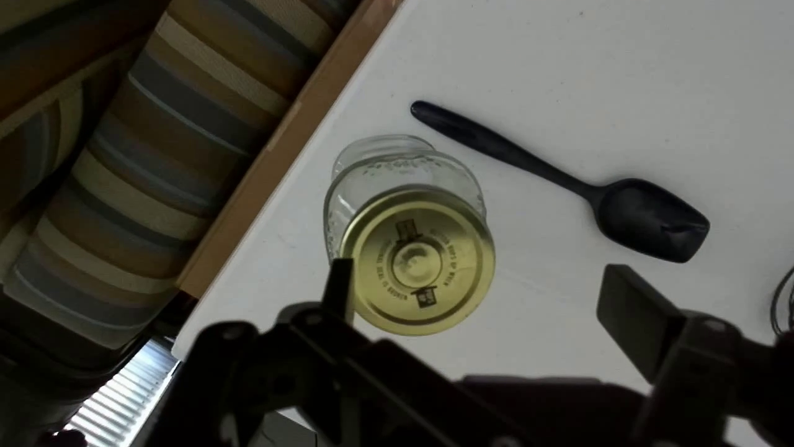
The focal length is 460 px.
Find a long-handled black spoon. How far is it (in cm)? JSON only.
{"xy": [574, 185], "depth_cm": 36.2}
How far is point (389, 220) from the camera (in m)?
0.179
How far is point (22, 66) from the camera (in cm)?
33.4
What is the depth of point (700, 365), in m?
0.092
